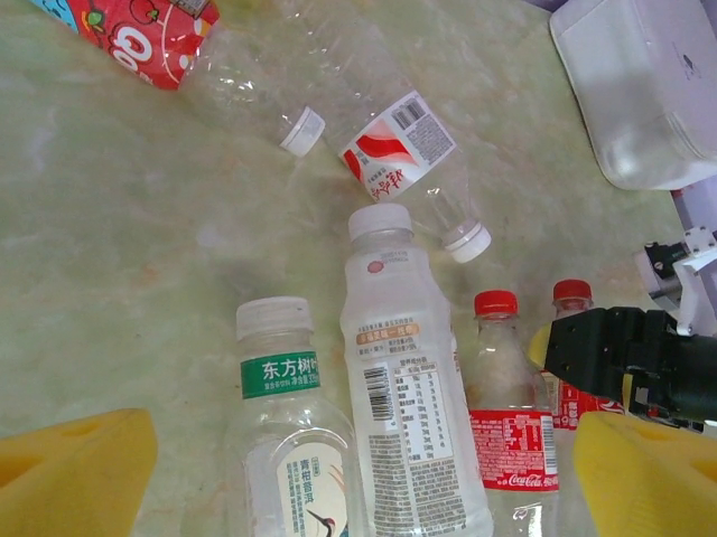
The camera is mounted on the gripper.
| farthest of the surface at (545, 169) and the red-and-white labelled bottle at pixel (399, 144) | the surface at (545, 169) |
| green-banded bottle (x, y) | (286, 446) |
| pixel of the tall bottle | (409, 413) |
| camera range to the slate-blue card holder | not visible |
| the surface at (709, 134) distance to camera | 48.1 cm |
